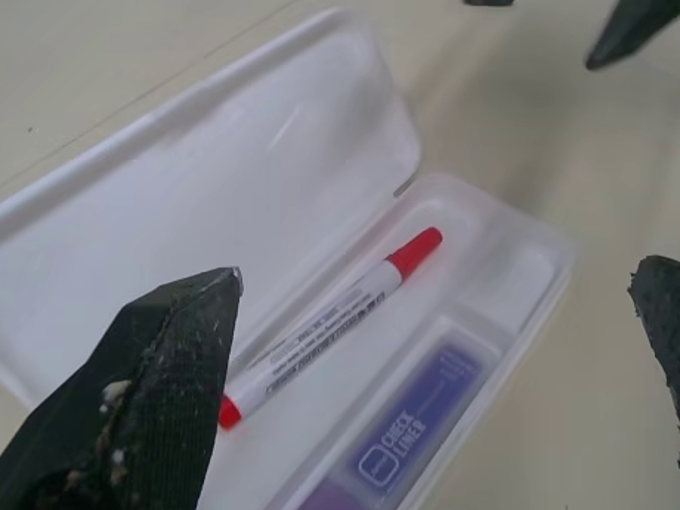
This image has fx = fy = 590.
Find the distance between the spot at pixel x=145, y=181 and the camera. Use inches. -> 8.9 inches
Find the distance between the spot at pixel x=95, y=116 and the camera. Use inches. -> 15.0 inches
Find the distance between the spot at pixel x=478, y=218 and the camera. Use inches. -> 11.6 inches
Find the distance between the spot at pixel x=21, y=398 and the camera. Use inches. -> 8.0 inches
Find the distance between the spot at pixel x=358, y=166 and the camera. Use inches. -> 11.6 inches
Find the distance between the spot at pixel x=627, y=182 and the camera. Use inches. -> 12.1 inches
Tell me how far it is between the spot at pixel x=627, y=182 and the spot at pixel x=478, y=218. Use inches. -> 3.5 inches
